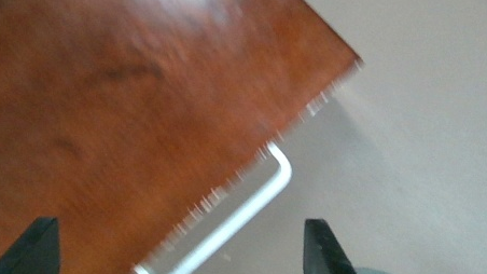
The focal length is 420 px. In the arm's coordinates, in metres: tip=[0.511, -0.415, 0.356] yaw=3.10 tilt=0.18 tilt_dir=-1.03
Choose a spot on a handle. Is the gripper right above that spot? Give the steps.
Handle: at (185, 263)
Where the gripper would land: (212, 178)
Error right in the image: about -0.055 m
Error up in the image: about -0.140 m
Image right, in the arm's axes = (cos(yaw), sin(yaw)) = (cos(3.10), sin(3.10)) = (-0.999, 0.042)
Image up, in the arm's axes = (-sin(yaw), cos(yaw)) = (-0.042, -0.999)
Move = error right * image right + error up * image up = -0.055 * (-0.999, 0.042) + (-0.140) * (-0.042, -0.999) = (0.061, 0.138) m
New position = tip + move = (0.511, -0.415) + (0.061, 0.138) = (0.572, -0.277) m
Length of the move = sqrt(0.061^2 + 0.138^2) = 0.151 m
Lined up (within 0.02 m)? 0.151 >= 0.02, so no
